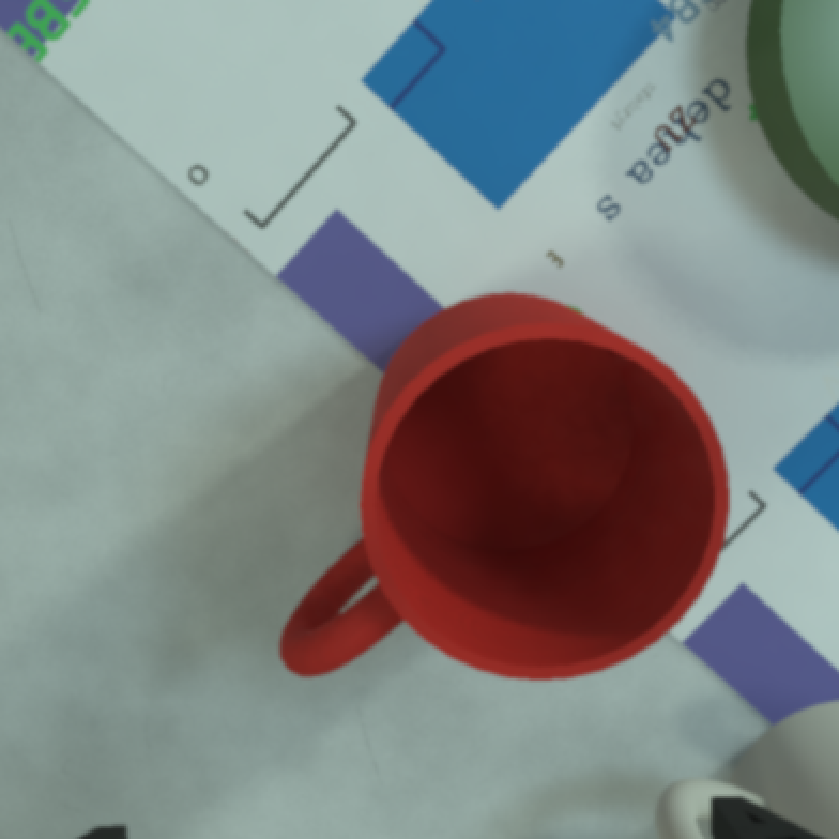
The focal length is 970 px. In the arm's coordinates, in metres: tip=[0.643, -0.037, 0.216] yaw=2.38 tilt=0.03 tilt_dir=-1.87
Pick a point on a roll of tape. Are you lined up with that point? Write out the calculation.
Roll of tape: pixel (822, 75)
Going straight down, the gripper lands at: (413, 523)
Error right in the image: about 0.103 m
Error up in the image: about 0.115 m
Image right, in the arm's axes = (cos(yaw), sin(yaw)) = (cos(2.38), sin(2.38)) = (-0.724, 0.690)
Image up, in the arm's axes = (-sin(yaw), cos(yaw)) = (-0.690, -0.724)
Move = error right * image right + error up * image up = 0.103 * (-0.724, 0.690) + 0.115 * (-0.690, -0.724) = (-0.154, -0.012) m
Target = tip + move = (0.643, -0.037) + (-0.154, -0.012) = (0.489, -0.049) m
Length of the move = sqrt((-0.154)^2 + (-0.012)^2) = 0.154 m
Lined up (within 0.02 m)? 0.154 >= 0.02, so no
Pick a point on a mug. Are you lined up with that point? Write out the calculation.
Mug: pixel (523, 499)
Going straight down, the gripper lands at: (413, 523)
Error right in the image: about 0.031 m
Error up in the image: about 0.007 m
Image right, in the arm's axes = (cos(yaw), sin(yaw)) = (cos(2.38), sin(2.38)) = (-0.724, 0.690)
Image up, in the arm's axes = (-sin(yaw), cos(yaw)) = (-0.690, -0.724)
Move = error right * image right + error up * image up = 0.031 * (-0.724, 0.690) + 0.007 * (-0.690, -0.724) = (-0.027, 0.016) m
Target = tip + move = (0.643, -0.037) + (-0.027, 0.016) = (0.616, -0.021) m
Length of the move = sqrt((-0.027)^2 + 0.016^2) = 0.031 m
Lined up (within 0.02 m)? 0.031 >= 0.02, so no
